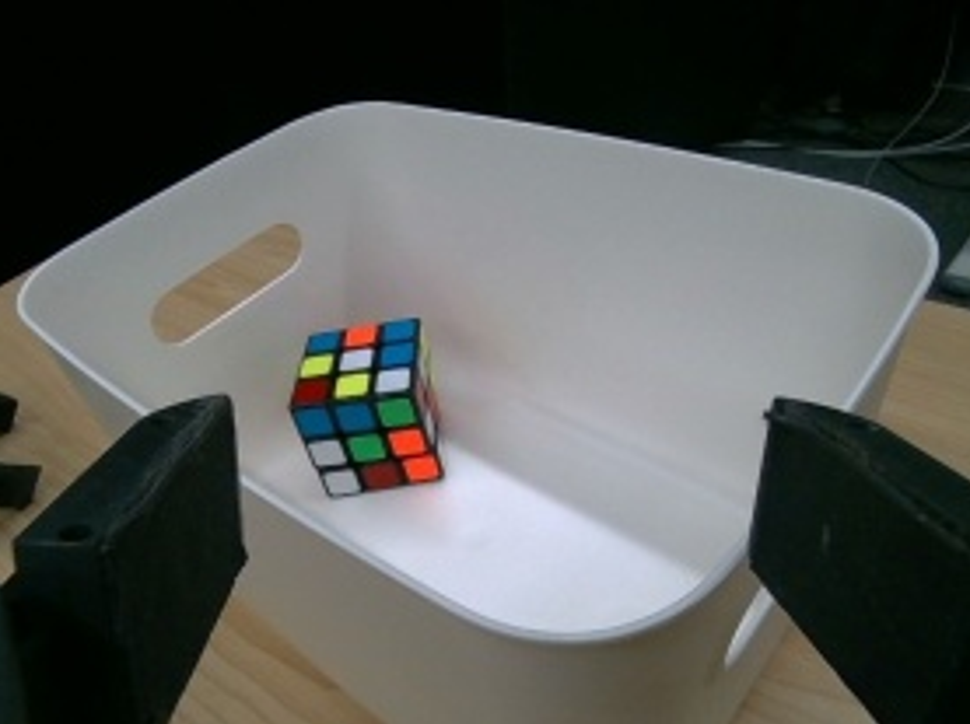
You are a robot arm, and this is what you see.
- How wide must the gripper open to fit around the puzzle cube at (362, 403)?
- about 2.3 inches
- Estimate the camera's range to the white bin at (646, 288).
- about 11.9 inches
